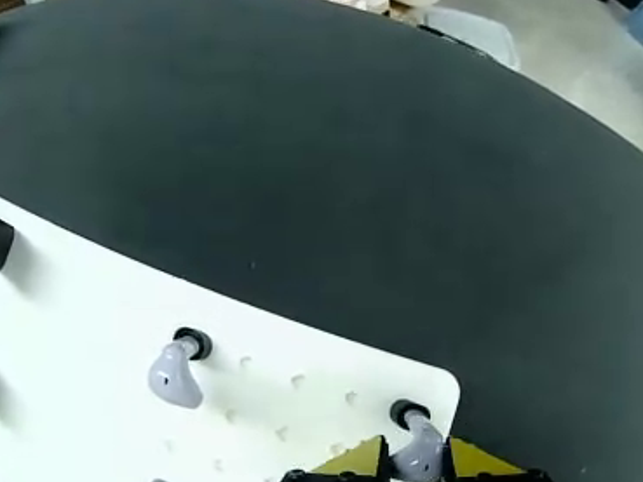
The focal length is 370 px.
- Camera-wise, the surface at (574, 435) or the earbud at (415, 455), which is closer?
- Pretty sure it's the earbud at (415, 455).
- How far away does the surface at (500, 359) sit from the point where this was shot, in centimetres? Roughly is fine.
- It's 14 cm away.
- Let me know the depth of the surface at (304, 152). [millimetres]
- 157 mm from the camera.
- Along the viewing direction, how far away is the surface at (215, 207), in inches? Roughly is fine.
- 6 in.
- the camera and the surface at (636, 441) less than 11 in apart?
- yep
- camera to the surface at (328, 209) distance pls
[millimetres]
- Approximately 150 mm.
